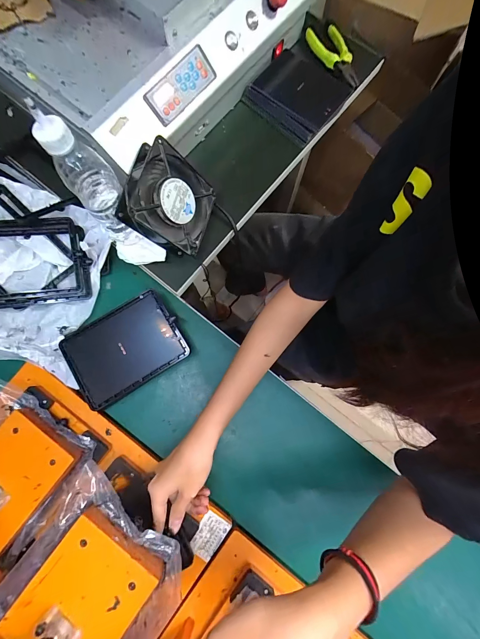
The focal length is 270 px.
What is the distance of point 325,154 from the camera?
0.840 meters

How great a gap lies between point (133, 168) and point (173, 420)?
36.6cm

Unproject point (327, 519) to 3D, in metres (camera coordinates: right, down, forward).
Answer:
(0.127, 0.292, 0.395)

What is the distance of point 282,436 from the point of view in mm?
427

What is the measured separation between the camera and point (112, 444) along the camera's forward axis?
0.386 metres

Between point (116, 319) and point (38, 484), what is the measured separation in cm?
22.7

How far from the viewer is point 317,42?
0.471m

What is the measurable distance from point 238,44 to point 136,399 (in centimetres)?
54.8

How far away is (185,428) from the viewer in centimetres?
40.9

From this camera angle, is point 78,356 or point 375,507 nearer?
point 375,507

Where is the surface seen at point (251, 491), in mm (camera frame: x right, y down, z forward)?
(17, 252, 397)

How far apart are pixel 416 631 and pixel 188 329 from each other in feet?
1.731

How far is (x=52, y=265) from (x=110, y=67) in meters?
0.291

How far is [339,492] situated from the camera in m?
0.408

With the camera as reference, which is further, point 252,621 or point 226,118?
point 226,118

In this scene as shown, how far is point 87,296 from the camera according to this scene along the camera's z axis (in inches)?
17.18

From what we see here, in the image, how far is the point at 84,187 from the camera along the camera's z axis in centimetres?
36.6

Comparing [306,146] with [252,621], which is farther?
[306,146]

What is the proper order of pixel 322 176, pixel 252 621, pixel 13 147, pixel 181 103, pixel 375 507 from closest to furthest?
pixel 252 621
pixel 375 507
pixel 181 103
pixel 13 147
pixel 322 176

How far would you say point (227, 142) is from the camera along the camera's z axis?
495 millimetres

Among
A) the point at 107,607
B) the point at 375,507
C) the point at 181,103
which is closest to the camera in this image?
the point at 107,607

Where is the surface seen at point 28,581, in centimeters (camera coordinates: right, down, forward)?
(-21.0, 26.1, 27.1)

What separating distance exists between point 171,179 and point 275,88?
309mm
